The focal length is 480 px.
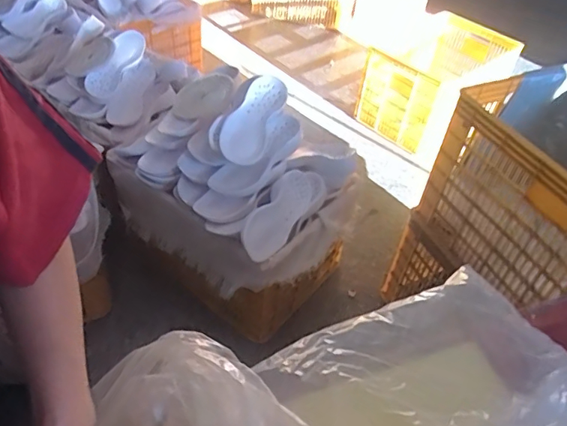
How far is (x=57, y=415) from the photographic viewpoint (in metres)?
0.353

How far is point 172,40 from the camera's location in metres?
2.332

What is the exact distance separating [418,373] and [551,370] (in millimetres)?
131

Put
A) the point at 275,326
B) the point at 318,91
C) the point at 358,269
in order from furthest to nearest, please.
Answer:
the point at 318,91 → the point at 358,269 → the point at 275,326

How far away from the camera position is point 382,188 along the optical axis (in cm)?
205.4

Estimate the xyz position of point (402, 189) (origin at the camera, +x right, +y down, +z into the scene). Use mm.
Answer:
(503, -100, 2014)

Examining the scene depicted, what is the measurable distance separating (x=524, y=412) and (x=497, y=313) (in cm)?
12.5

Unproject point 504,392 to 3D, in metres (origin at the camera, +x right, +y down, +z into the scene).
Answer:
(0.215, 0.175, 0.463)

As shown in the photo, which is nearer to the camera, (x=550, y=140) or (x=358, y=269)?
(x=550, y=140)

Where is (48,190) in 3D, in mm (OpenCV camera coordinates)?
(-179, -17, 363)

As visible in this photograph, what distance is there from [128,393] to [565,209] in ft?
2.847

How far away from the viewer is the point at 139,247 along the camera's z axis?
1578mm

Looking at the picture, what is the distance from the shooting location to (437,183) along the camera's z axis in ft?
4.058

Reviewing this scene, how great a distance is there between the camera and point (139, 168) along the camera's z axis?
1.329 m

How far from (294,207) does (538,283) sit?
23.46 inches

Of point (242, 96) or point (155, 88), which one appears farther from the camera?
point (155, 88)

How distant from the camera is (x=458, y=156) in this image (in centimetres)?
116.3

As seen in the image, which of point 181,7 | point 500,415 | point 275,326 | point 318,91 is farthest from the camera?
point 318,91

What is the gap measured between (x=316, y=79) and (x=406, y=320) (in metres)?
2.256

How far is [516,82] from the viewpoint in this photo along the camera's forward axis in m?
1.146

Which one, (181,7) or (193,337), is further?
(181,7)

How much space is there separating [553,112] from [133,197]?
1209 millimetres

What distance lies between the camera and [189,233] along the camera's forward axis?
1286 millimetres
